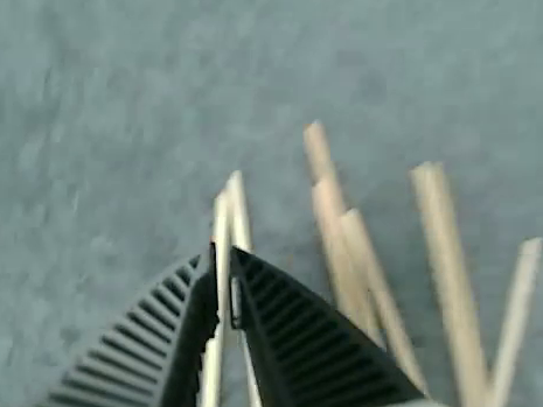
what is distance of point (8,222) to the camera
A. 2.4 inches
B. 8.2 inches
C. 3.6 inches
D. 5.4 inches
-> B. 8.2 inches
Estimate how far point (262,200) lies from point (8,222) in the physical scene.
A. 2.0 inches
B. 4.1 inches
C. 0.5 inches
D. 1.0 inches
-> B. 4.1 inches
Where along the depth axis is point (307,364), counting from the camera?
A. 3.6 inches
B. 19.2 inches
C. 11.0 inches
D. 6.3 inches
-> A. 3.6 inches
